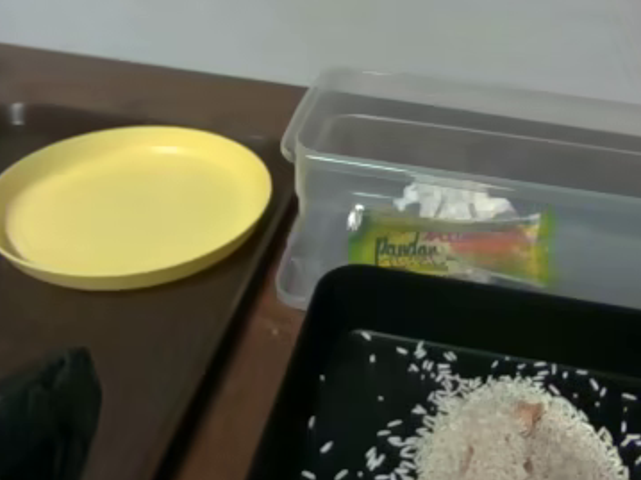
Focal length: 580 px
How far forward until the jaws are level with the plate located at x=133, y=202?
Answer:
11.4 inches
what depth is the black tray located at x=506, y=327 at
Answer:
12.1 inches
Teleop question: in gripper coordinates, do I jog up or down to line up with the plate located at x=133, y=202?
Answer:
down
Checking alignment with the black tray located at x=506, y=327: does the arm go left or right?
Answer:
right
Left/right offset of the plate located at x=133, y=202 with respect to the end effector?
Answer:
left 6.7 inches
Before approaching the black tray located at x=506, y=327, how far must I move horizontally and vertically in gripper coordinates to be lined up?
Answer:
right 2.8 inches; down 5.0 inches
